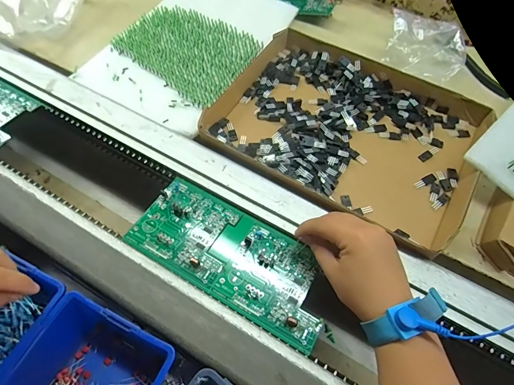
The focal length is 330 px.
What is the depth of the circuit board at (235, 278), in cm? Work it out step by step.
Endpoints: (144, 212), (323, 324)
Actual size ≈ 21.9 cm
Size in the image = √((323 - 144)² + (324 - 212)²) = 211 px
Depth = focal length × actual size / size in the image = 330 × 21.9 / 211 = 34.3 cm
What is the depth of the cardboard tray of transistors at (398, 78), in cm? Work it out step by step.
Endpoints: (205, 109), (458, 232)
Actual size ≈ 35.6 cm
Size in the image = √((458 - 205)² + (232 - 109)²) = 281 px
Depth = focal length × actual size / size in the image = 330 × 35.6 / 281 = 41.8 cm
